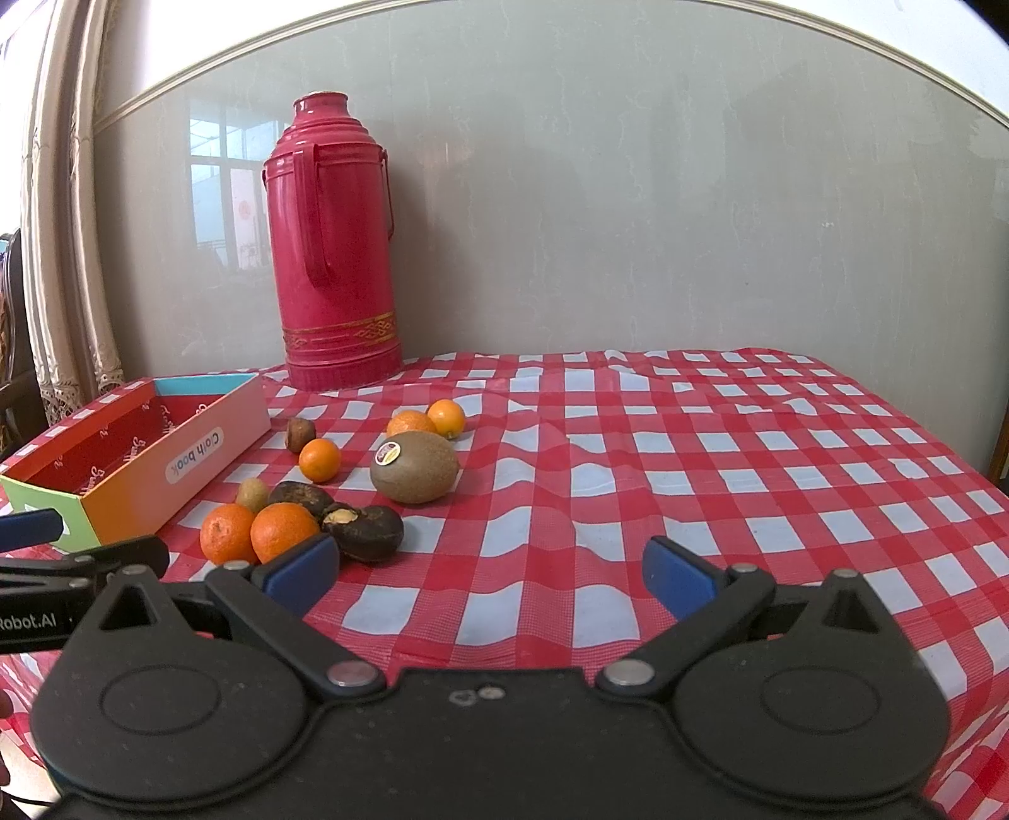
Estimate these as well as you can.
To pick up the kiwi seen at x=415, y=465, how wide is it across?
[1] 11 centimetres
[2] 6 centimetres
[3] 1 centimetre
[4] 3 centimetres
2
I'd like the distance from the camera to the round sticker seen at x=386, y=453.
[1] 12 centimetres
[2] 28 centimetres
[3] 45 centimetres
[4] 18 centimetres
2
Quick check: how far is the orange seen at x=282, y=525 from the round sticker seen at x=386, y=453?
[1] 5 centimetres
[2] 3 centimetres
[3] 13 centimetres
[4] 8 centimetres
4
